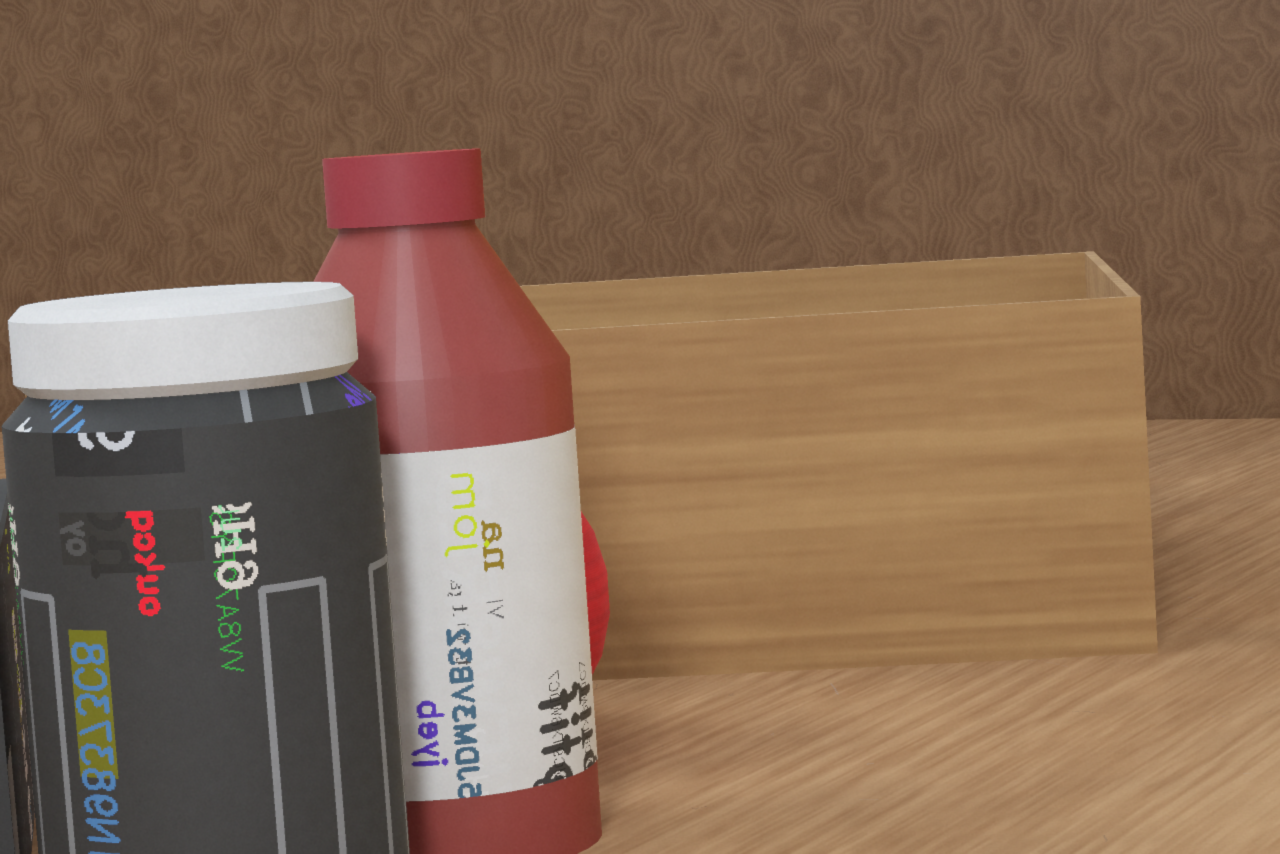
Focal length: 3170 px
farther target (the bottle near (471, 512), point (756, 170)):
Point (756, 170)
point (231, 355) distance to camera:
52.3 cm
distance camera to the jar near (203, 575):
52.2 cm
